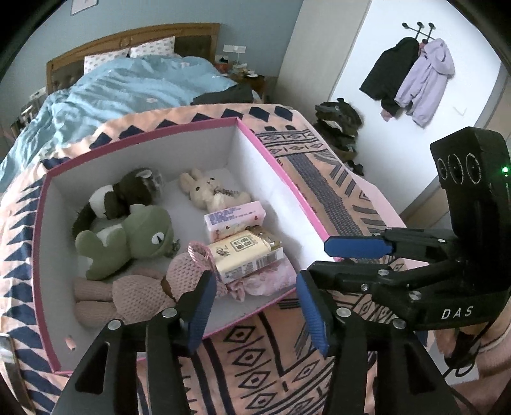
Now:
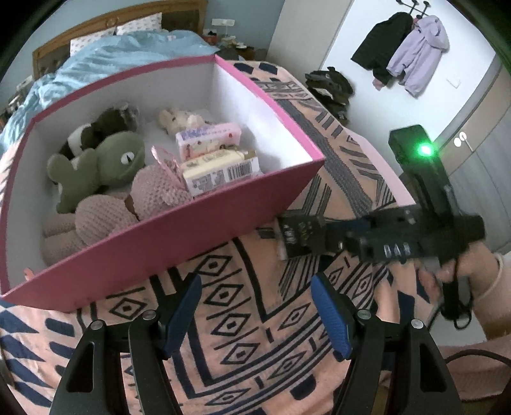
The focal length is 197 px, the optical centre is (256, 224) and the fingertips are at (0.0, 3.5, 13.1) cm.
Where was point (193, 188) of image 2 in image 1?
[226, 278]
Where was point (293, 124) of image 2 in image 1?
[313, 214]
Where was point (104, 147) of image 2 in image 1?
[133, 225]
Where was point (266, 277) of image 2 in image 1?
[284, 341]
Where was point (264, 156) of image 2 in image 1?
[286, 237]
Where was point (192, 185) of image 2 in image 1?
[225, 276]
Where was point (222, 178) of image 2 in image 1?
[251, 268]
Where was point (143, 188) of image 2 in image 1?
[180, 279]
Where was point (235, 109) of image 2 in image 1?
[257, 180]
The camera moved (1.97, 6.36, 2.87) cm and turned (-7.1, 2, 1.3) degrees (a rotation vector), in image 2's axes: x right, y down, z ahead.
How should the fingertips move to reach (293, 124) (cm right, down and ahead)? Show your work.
In image 1: (313, 214)
Lens distortion: too large to triangulate
Depth ≈ 16.2 cm
Right of the camera ≈ 3.4 cm
Down from the camera ≈ -9.3 cm
From the fingertips = (right, down, depth) - fingertips = (3.4, -9.3, 16.2) - (0.0, 3.5, 13.1) = (3.4, -12.8, 3.1) cm
Between the fingers? no
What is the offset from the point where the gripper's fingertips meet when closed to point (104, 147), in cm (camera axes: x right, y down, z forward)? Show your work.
In image 1: (133, 225)
Lens distortion: too large to triangulate
Depth ≈ 15.2 cm
Right of the camera ≈ -16.3 cm
Down from the camera ≈ -8.3 cm
From the fingertips = (right, down, depth) - fingertips = (-16.3, -8.3, 15.2) - (0.0, 3.5, 13.1) = (-16.3, -11.8, 2.1) cm
Between the fingers? no
